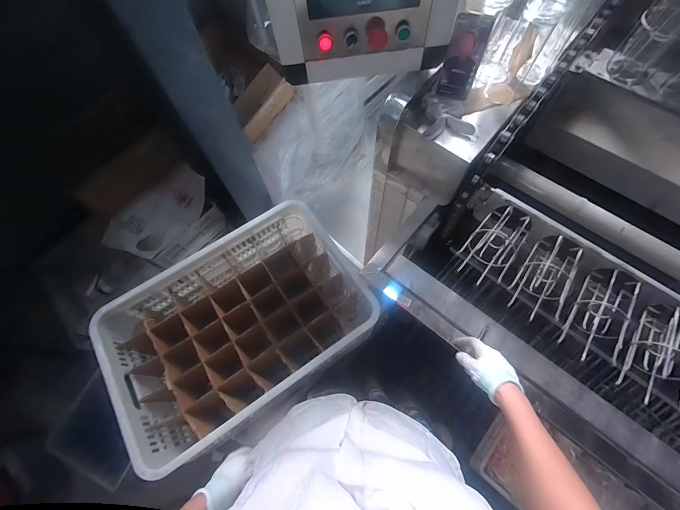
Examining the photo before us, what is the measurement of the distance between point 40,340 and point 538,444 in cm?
209.0

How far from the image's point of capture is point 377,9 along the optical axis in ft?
1.868

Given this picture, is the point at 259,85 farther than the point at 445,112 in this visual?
Yes

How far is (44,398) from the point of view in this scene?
152.0 cm

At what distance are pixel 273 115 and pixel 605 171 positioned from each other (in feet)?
4.475

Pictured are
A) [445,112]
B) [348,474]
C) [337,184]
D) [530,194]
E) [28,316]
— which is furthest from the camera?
[337,184]

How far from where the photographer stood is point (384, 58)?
1.768m

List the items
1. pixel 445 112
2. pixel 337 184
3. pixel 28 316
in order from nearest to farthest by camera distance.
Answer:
pixel 445 112
pixel 28 316
pixel 337 184

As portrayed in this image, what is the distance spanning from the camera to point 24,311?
140.3 cm

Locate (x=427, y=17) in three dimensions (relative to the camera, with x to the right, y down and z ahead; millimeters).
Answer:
(171, -464, 599)

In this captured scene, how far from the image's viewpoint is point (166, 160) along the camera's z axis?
158.0cm

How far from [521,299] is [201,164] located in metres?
1.551

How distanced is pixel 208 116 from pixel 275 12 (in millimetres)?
578

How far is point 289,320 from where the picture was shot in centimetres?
80.8

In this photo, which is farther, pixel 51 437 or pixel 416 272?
pixel 51 437

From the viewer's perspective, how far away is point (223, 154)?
4.084ft

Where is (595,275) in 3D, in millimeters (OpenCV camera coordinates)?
(529, 42, 634)

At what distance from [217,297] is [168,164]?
3.674ft

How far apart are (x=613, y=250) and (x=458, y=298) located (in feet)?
1.258

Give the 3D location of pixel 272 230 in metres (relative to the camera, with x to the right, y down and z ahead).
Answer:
(-0.205, -0.075, 0.926)

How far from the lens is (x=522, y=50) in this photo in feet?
2.331

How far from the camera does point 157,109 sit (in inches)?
57.09

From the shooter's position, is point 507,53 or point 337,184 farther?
point 337,184
